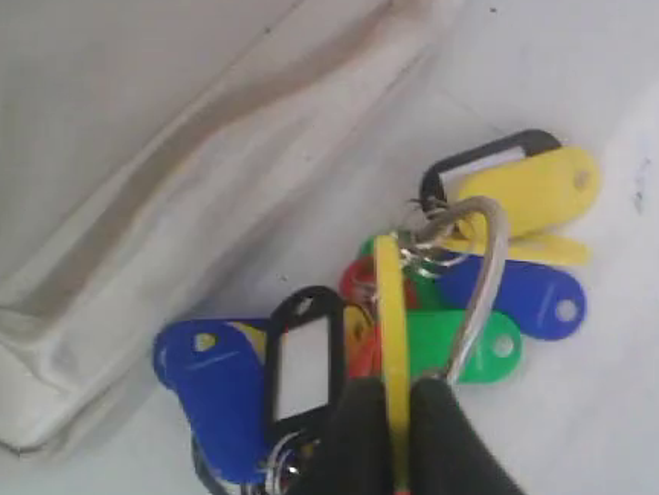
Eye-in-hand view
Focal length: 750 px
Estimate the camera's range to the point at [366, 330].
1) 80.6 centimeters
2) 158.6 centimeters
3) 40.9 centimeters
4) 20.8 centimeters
4
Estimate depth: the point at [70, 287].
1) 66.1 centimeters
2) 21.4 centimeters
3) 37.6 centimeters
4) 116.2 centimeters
2
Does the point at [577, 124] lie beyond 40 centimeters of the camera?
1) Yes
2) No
2
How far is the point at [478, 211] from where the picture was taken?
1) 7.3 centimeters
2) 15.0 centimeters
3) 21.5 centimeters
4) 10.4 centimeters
3
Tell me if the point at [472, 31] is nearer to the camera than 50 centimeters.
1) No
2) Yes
2
